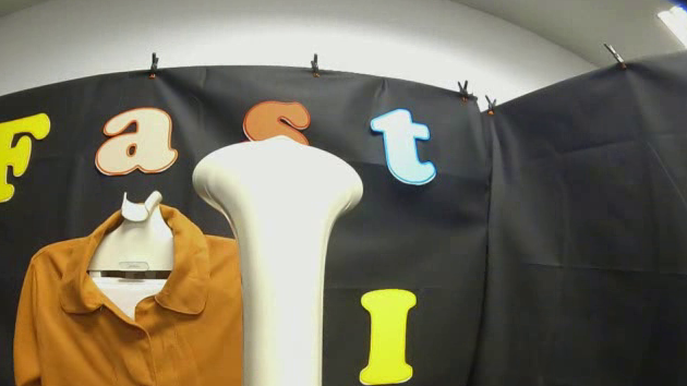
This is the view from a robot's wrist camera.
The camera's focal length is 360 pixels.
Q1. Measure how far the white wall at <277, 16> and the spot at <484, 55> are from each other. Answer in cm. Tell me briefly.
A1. 88.9 centimetres

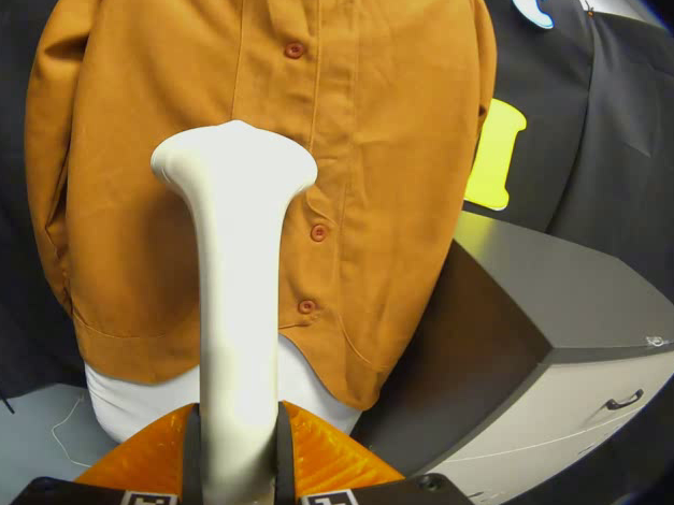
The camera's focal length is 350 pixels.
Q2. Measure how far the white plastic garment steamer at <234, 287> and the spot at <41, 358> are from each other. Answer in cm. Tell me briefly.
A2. 113.7 centimetres

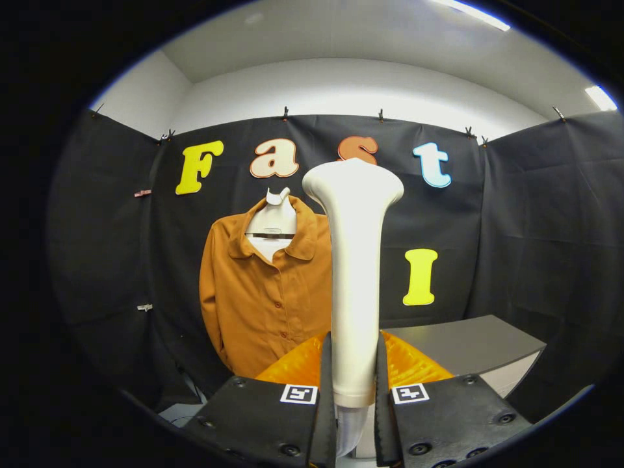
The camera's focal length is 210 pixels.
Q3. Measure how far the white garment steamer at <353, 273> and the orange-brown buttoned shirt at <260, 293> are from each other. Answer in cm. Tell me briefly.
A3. 43.5 centimetres

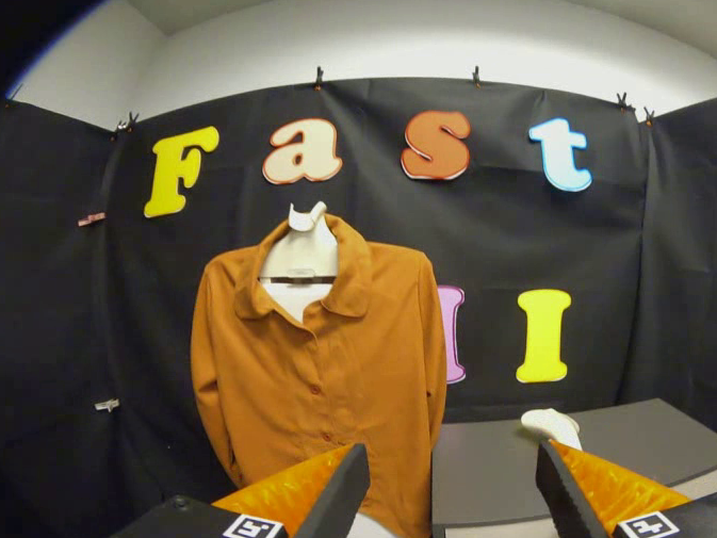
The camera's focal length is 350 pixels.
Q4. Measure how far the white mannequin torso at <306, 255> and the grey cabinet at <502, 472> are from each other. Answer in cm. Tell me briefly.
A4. 49.5 centimetres

